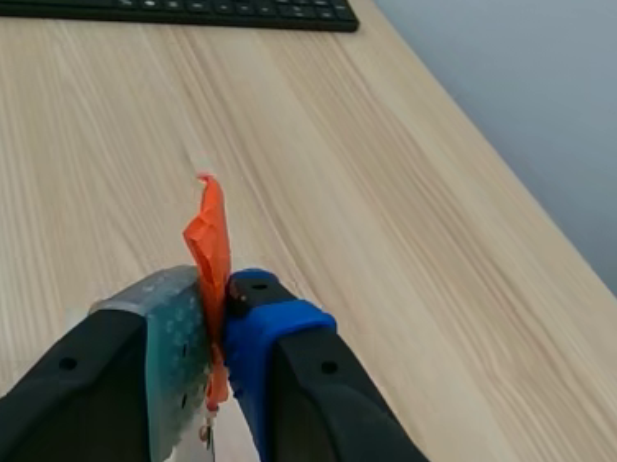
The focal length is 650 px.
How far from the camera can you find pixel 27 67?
0.438 m

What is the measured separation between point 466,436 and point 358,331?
80 millimetres

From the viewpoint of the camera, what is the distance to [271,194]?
42.1 cm

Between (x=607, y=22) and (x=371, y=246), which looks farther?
(x=607, y=22)

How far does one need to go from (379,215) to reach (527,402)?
0.495 ft

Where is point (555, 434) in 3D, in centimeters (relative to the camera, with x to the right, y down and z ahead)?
(13.6, 11.3, 35.2)

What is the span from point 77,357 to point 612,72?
2.300ft

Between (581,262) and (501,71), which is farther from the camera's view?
(501,71)

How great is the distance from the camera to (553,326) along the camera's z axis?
1.346ft

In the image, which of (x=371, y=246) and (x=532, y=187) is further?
(x=532, y=187)

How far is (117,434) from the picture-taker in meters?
0.091

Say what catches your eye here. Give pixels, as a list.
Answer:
- tag (209, 241)

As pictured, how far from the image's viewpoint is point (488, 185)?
1.620 feet

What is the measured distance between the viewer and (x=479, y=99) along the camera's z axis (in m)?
0.734

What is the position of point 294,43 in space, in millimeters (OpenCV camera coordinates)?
(-12, -158, 554)

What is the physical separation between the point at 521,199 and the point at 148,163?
0.276 metres

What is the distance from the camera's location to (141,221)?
37.2 centimetres

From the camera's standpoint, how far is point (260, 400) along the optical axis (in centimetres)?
10.4
